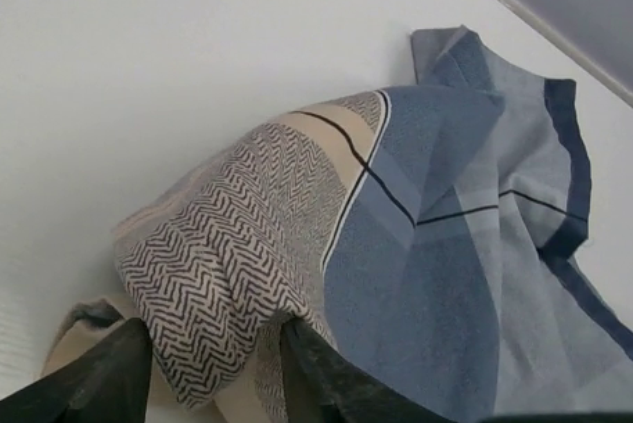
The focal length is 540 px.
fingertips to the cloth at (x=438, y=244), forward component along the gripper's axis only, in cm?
15.5 cm
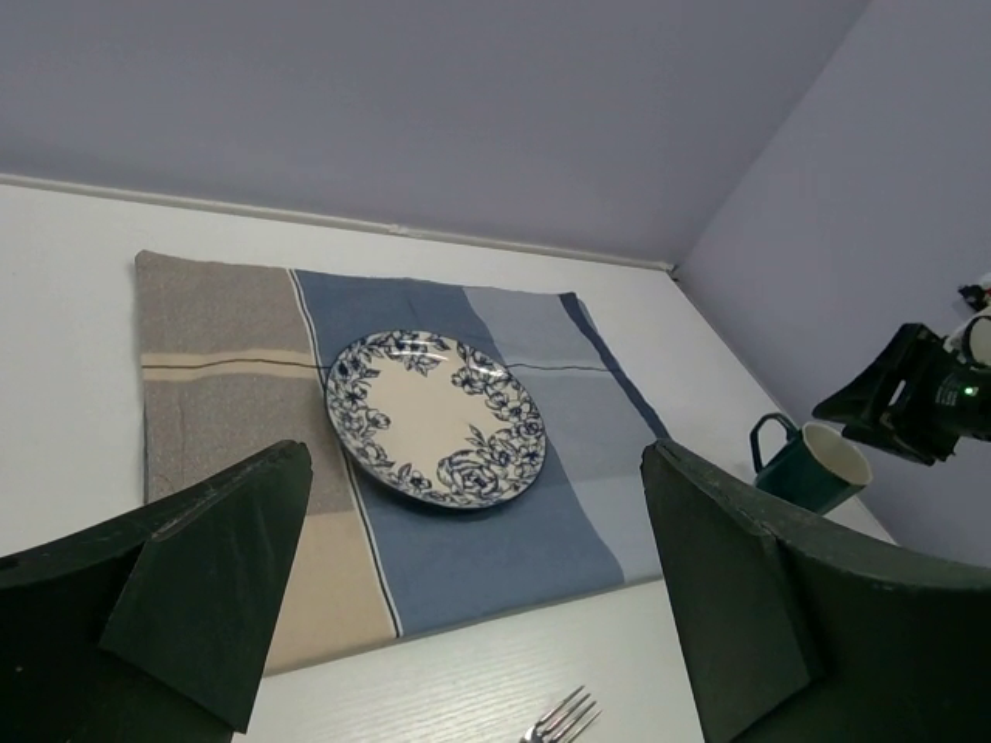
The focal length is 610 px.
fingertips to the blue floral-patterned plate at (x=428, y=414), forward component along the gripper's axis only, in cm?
25.6 cm
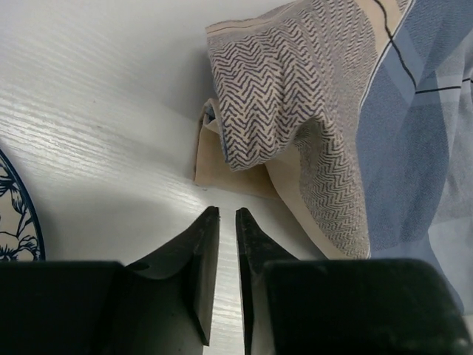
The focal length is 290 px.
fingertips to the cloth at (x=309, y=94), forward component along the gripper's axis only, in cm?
0.6 cm
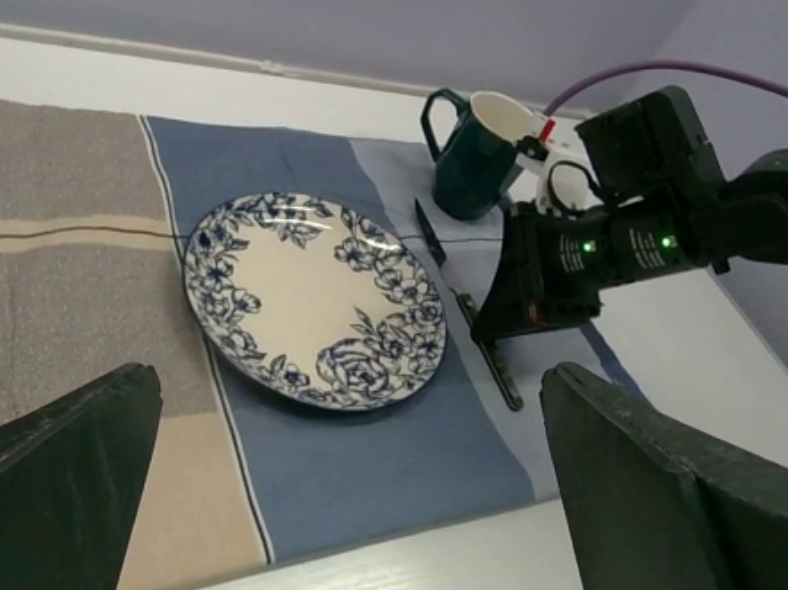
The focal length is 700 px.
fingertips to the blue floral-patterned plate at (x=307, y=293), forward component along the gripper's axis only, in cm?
26.9 cm
